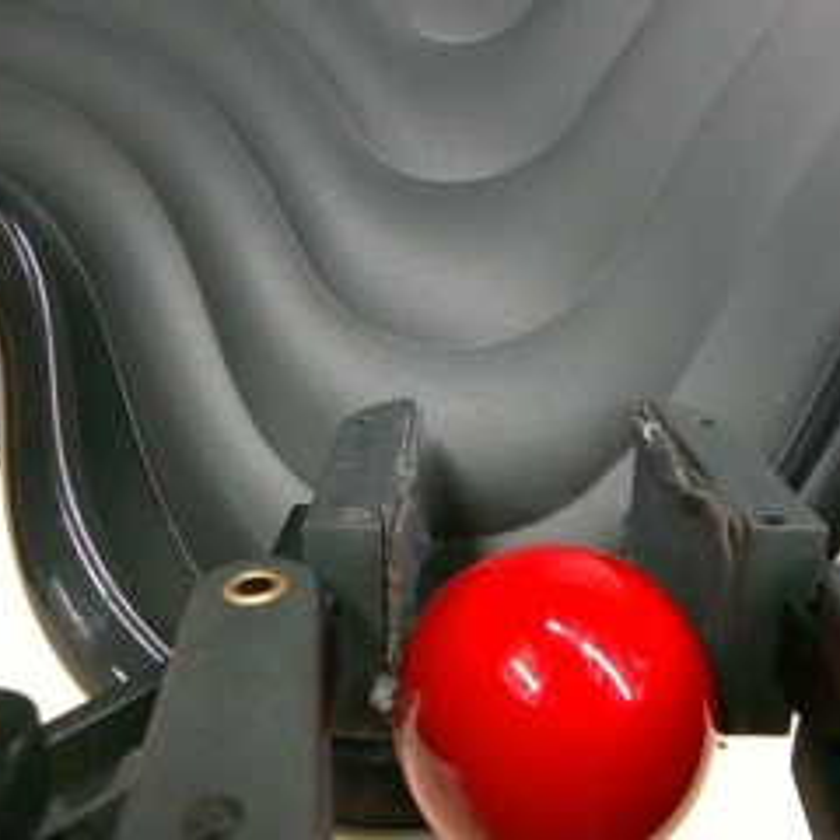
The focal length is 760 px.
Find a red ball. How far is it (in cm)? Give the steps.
Pixel: (551, 722)
Opposite edges: (400, 691), (712, 691)
Size in the image = 712 - 400 = 312 px
True size ~ 3.2 cm
Depth = focal length * true size / size in the image = 760 * 3.2 / 312 = 7.8 cm
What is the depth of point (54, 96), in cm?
18.4
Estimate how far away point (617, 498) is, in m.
0.137
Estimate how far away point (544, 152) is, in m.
0.168
